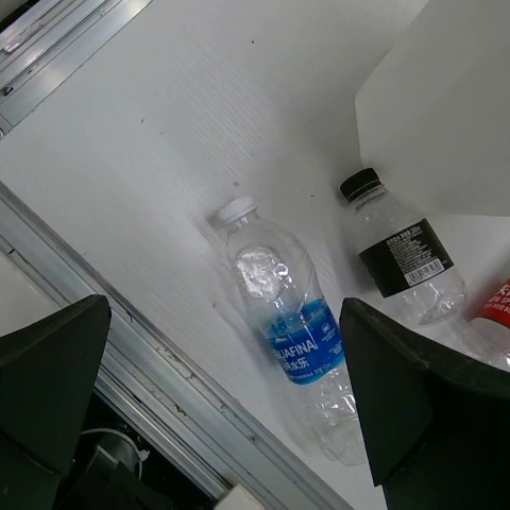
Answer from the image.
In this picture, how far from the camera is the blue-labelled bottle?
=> 31.2 cm
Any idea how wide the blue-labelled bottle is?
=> 5.3 cm
